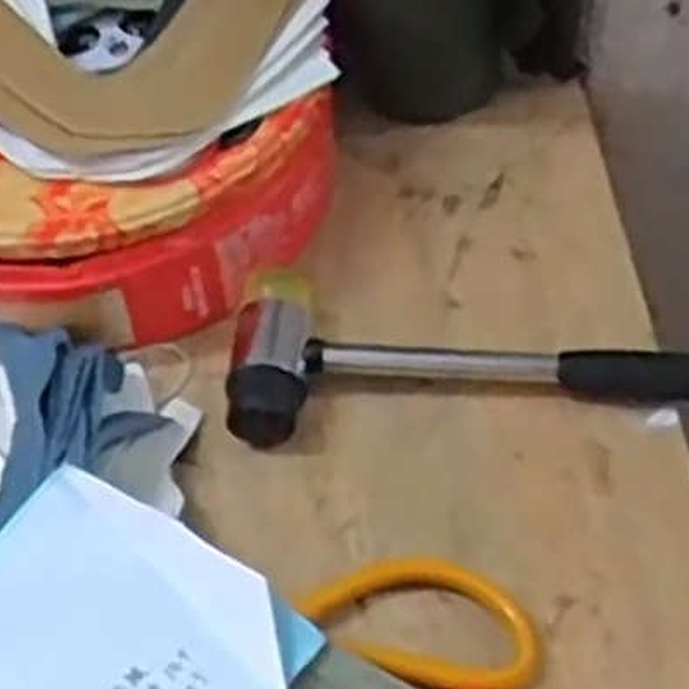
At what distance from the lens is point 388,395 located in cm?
57.3

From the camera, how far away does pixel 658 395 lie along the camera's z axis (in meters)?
0.563

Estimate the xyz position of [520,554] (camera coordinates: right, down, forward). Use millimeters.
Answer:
(71, 85, 529)

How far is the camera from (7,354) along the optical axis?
589 mm

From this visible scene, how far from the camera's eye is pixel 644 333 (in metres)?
0.585

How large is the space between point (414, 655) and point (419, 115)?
310mm

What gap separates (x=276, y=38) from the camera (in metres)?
0.602

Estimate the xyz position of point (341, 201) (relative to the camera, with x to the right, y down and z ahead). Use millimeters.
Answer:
(-1, -70, 649)

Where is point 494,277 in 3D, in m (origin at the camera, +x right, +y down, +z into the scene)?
(0.070, -0.031, 0.619)

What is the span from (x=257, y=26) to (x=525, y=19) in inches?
5.88

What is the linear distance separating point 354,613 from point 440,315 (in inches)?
6.24

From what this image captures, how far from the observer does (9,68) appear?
1.959 ft

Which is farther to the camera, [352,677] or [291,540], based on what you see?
[291,540]

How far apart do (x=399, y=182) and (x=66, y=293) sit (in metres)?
0.185

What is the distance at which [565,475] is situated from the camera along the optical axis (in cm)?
55.0

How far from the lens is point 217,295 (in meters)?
0.597

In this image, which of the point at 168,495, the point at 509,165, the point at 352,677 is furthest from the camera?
the point at 509,165

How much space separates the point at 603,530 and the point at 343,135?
0.272 m

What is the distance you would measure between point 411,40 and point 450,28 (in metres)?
0.022

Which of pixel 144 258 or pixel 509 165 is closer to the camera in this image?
pixel 144 258

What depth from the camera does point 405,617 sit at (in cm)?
51.3

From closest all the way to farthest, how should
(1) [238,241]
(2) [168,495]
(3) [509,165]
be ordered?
(2) [168,495], (1) [238,241], (3) [509,165]
